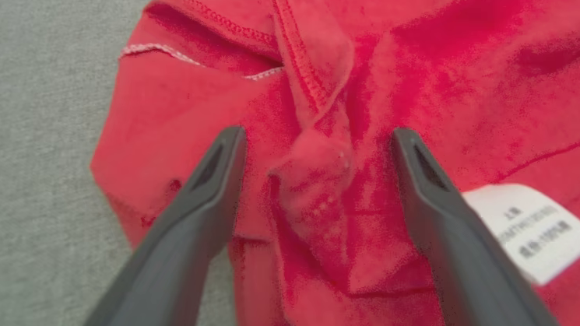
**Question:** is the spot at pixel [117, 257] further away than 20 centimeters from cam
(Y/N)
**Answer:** N

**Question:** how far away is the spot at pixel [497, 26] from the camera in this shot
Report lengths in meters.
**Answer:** 0.128 meters, roughly.

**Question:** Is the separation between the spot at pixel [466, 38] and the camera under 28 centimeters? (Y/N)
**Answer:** Y

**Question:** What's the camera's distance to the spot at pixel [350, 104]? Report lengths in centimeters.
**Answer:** Roughly 11.4 centimeters.

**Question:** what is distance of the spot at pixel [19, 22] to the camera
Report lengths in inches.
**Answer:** Close to 7.4 inches.

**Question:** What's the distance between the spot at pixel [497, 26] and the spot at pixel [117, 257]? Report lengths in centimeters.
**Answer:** 14.6 centimeters

